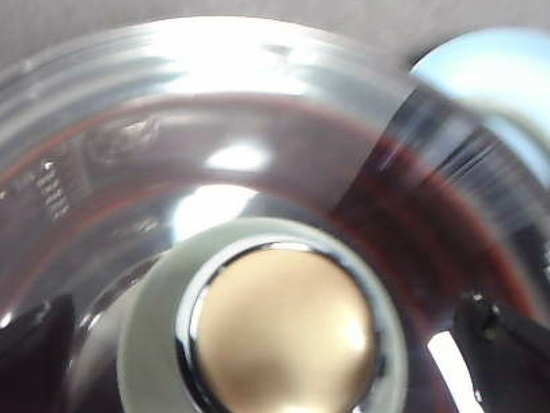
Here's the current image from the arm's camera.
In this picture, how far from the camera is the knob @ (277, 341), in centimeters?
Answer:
12.7
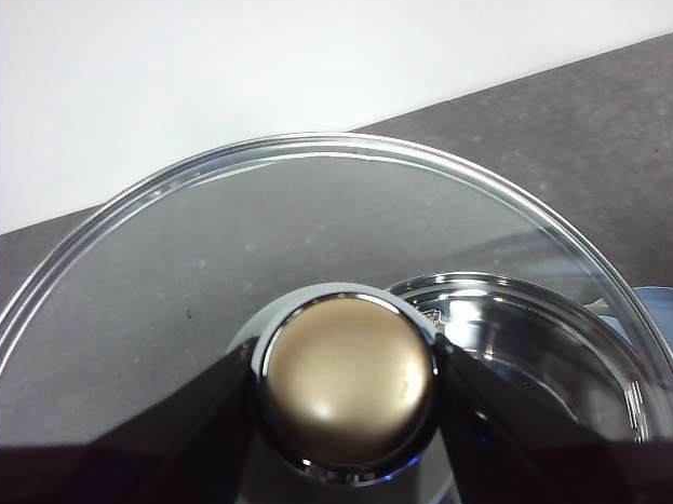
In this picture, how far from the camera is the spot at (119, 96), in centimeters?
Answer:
67.5
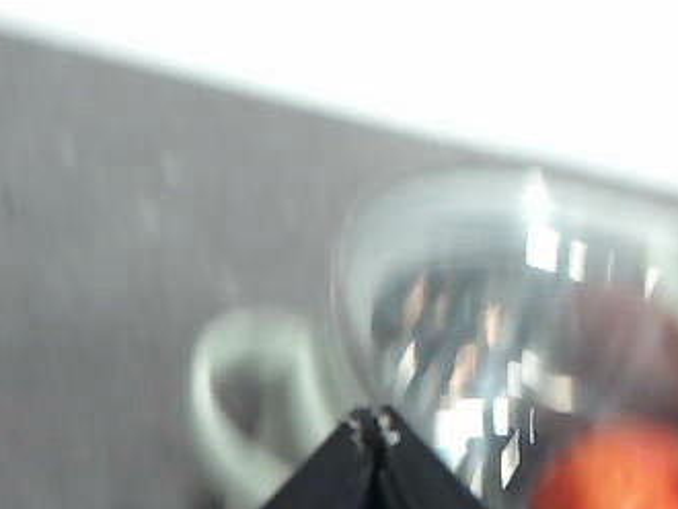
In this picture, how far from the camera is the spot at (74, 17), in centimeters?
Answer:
75.1
